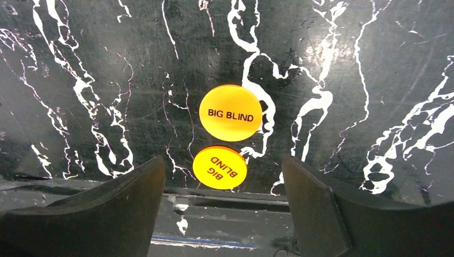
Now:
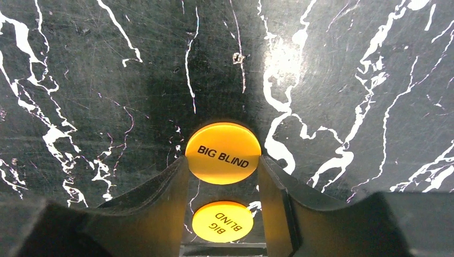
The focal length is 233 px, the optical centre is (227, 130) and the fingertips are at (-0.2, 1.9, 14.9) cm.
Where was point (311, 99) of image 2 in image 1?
[275, 37]
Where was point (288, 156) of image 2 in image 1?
[266, 98]
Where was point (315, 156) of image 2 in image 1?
[293, 96]
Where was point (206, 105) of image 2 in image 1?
[185, 50]
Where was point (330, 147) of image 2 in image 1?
[306, 87]
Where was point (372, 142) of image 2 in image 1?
[348, 79]
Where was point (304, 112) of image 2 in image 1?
[272, 51]
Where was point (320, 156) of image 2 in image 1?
[298, 96]
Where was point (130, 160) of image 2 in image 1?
[135, 106]
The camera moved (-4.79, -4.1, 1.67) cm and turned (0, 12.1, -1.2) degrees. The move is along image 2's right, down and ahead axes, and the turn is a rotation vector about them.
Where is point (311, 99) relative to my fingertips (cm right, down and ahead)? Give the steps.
In image 1: (275, 37)
Lens distortion: small
Corrected for the turn = (275, 37) rotated by (0, -12.1, 1.2) degrees = (227, 39)
Parallax in x = 227 - 311 = -84 px
Pixels from centre = 227 - 227 = 0 px
Depth = (focal length * move right - pixels from centre * move ahead) / parallax = (233 * (-4.79) - 0 * 1.67) / (-84) = (-1116.07 - 0) / (-84) = -1116.07 / (-84) = 13.3 cm
Right of the camera = (x - centre x) * depth / focal length = (311 - 227) * 13.3 / 233 = 4.8 cm
Down from the camera = (y - centre y) * depth / focal length = (99 - 130) * 13.3 / 233 = -1.8 cm
Offset = (right, down, depth) - fingertips = (4.8, -1.8, 13.3) - (-0.2, 1.9, 14.9) = (5.0, -3.7, -1.6) cm
Would closing now pinch that exact spot? no
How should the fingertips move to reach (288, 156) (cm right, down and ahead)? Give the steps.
In image 1: (266, 98)
Lens distortion: small
Corrected for the turn = (266, 98) rotated by (0, -12.1, 1.2) degrees = (217, 99)
Parallax in x = 217 - 288 = -71 px
Pixels from centre = 217 - 227 = -10 px
Depth = (focal length * move right - pixels from centre * move ahead) / parallax = (233 * (-4.79) - (-10) * 1.67) / (-71) = (-1116.07 - (-16.7)) / (-71) = -1099.37 / (-71) = 15.5 cm
Right of the camera = (x - centre x) * depth / focal length = (288 - 227) * 15.5 / 233 = 4.1 cm
Down from the camera = (y - centre y) * depth / focal length = (156 - 130) * 15.5 / 233 = 1.7 cm
Offset = (right, down, depth) - fingertips = (4.1, 1.7, 15.5) - (-0.2, 1.9, 14.9) = (4.3, -0.2, 0.6) cm
Would closing now pinch that exact spot? maybe
